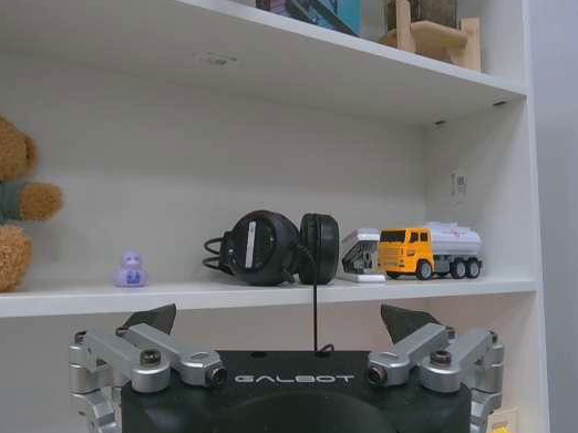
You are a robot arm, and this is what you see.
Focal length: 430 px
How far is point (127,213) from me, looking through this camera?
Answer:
~660 millimetres
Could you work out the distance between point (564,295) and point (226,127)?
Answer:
~961 millimetres
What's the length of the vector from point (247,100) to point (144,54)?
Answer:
~217 millimetres
